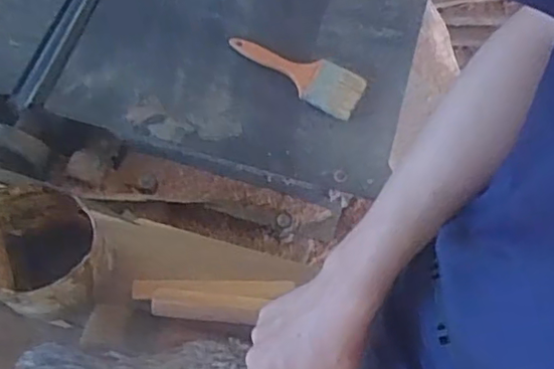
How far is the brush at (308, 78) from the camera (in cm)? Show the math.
Opposite edges: (230, 38), (358, 102)
Physical span parallel to the image plane ≈ 19.2 cm
Span in the image = √((358 − 230)² + (102 − 38)²) = 143 px
Focal length ≈ 630 px
Distance from the camera = focal length × physical span ÷ span in the image = 630 × 19.2 ÷ 143 = 84.6 cm
